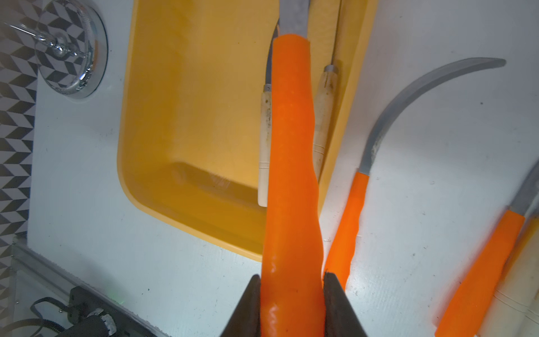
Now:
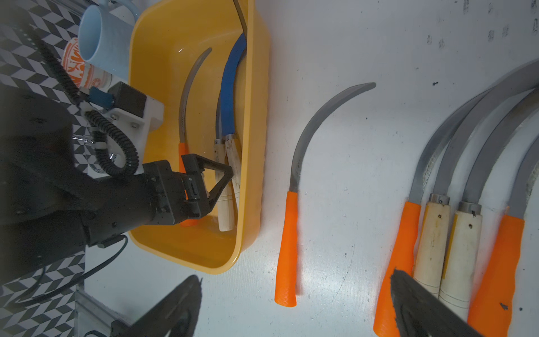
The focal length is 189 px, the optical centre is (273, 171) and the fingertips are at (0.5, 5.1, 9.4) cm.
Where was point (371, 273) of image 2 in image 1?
[440, 279]
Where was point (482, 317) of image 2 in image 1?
out of view
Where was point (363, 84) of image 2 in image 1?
[489, 58]
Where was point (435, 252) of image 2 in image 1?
[538, 271]
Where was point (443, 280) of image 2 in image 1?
[535, 300]
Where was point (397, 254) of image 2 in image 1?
[483, 265]
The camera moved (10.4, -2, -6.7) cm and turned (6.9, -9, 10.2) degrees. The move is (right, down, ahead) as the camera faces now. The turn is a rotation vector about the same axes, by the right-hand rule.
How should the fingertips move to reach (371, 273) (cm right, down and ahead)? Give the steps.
In image 1: (440, 279)
Lens distortion: small
Without the rotation = (440, 279) rotated by (-6.9, 9, -10.2) degrees = (545, 293)
Disparity in x = 545 - 371 = 174 px
Pixels from centre = 545 - 273 = 272 px
Depth = (focal length * move right - pixels from centre * move ahead) / disparity = (189 * 10.4 - 272 * (-6.7)) / 174 = (1965.6 - (-1822.4)) / 174 = 3788 / 174 = 21.8 cm
Right of the camera ~ 11.3 cm
Down from the camera ~ 11.0 cm
Offset = (right, down, depth) - fingertips = (11.3, 11.0, 21.8) - (0.5, 5.1, 9.4) = (10.8, 5.9, 12.4) cm
Would the fingertips close on that exact spot? no
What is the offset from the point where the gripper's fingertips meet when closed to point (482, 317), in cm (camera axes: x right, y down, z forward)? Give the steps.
In image 1: out of view, so can't triangulate
Estimated depth ~ 16.9 cm
Right of the camera ~ 18.8 cm
Down from the camera ~ 12.2 cm
Offset = (right, down, depth) - fingertips = (18.8, 12.2, 16.9) - (0.5, 5.1, 9.4) = (18.3, 7.1, 7.5) cm
Would the fingertips close on that exact spot? no
